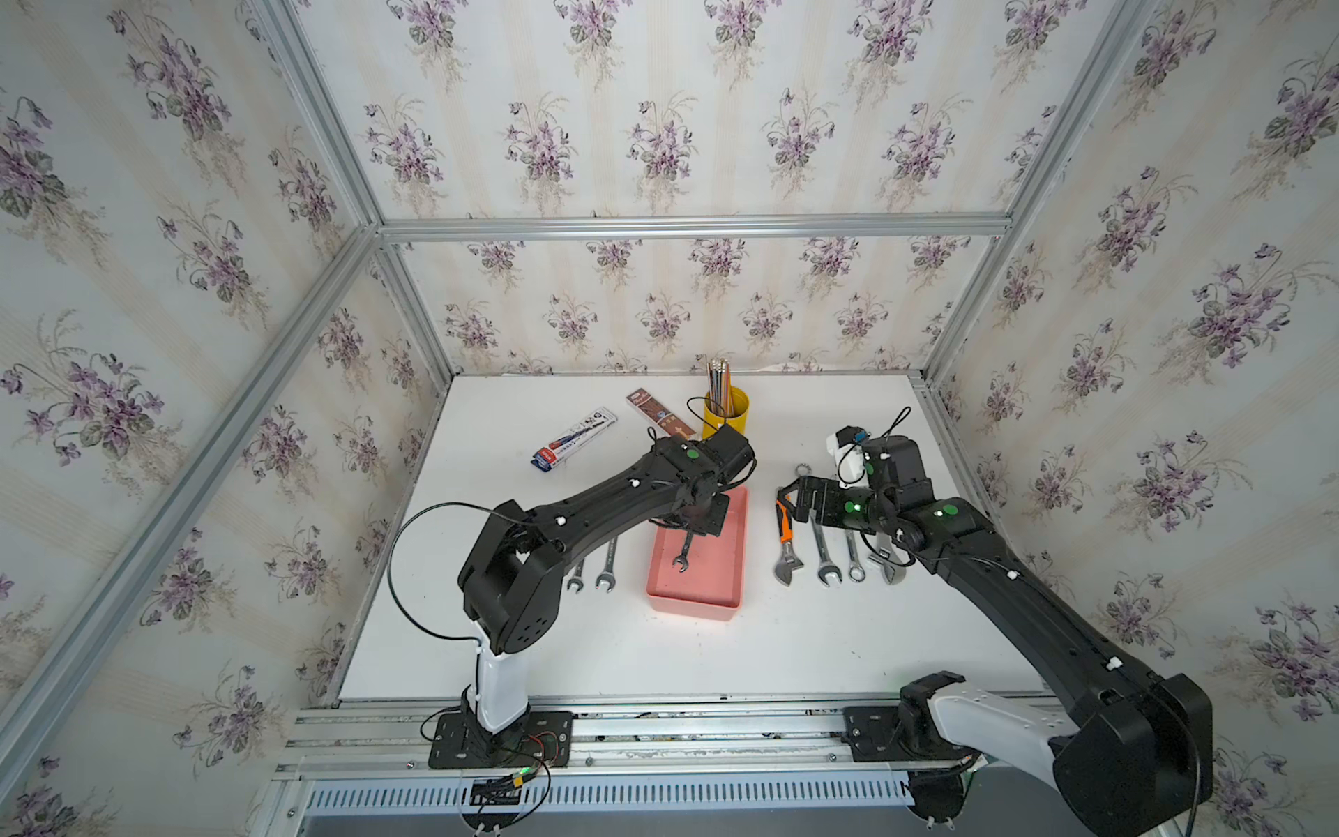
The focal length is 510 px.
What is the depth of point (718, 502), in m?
0.78
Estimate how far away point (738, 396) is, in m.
1.06
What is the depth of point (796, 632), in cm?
85.0
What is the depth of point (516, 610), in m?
0.47
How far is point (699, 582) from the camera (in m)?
0.90
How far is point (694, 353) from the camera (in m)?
1.23
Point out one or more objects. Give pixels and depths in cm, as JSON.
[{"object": "long silver combination wrench", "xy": [829, 567], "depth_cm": 91.9}, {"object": "bundle of coloured pencils", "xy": [721, 376], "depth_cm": 101.5}]
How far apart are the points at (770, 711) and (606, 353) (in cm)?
81.1
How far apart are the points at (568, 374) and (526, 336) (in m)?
0.14
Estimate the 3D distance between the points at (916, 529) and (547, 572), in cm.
40.2
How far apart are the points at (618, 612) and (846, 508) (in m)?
0.45
